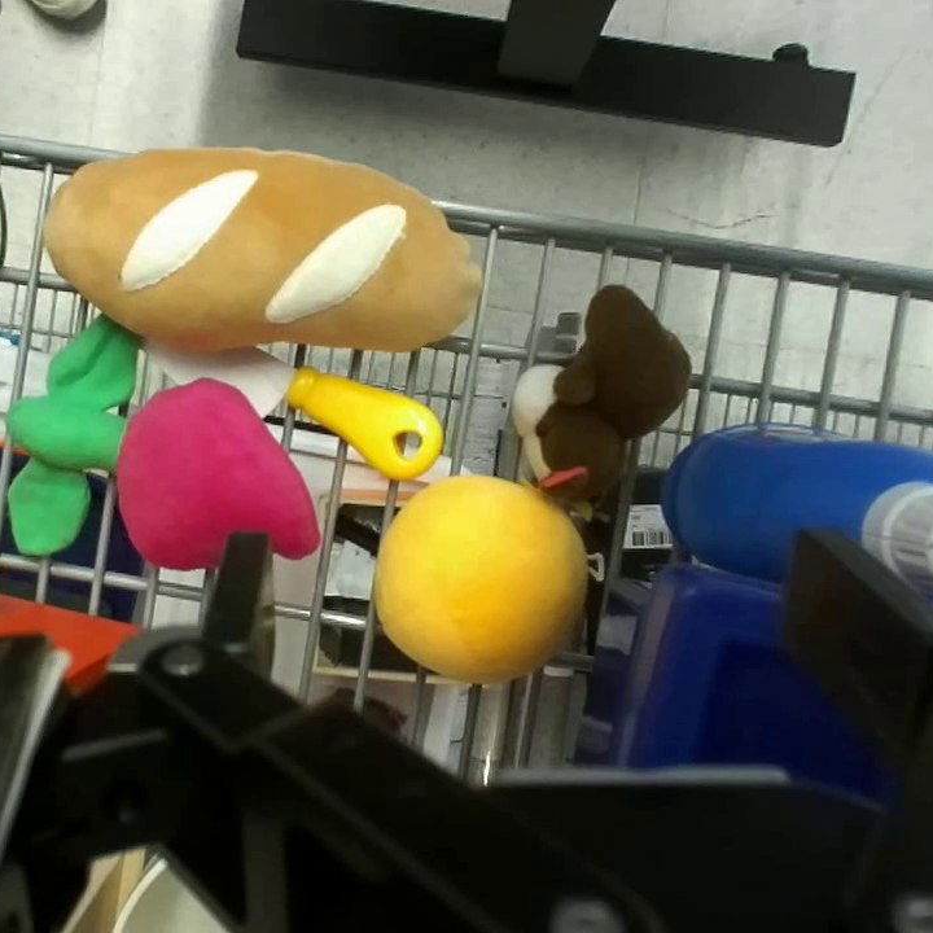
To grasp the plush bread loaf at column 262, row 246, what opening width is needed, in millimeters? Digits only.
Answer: 59
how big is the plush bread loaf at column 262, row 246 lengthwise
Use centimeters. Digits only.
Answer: 14
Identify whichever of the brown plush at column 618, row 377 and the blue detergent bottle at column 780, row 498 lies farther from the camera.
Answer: brown plush
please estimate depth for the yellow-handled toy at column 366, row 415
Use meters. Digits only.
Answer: 0.32
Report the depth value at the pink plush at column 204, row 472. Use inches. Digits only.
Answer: 12
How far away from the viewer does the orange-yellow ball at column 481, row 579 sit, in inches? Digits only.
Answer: 11
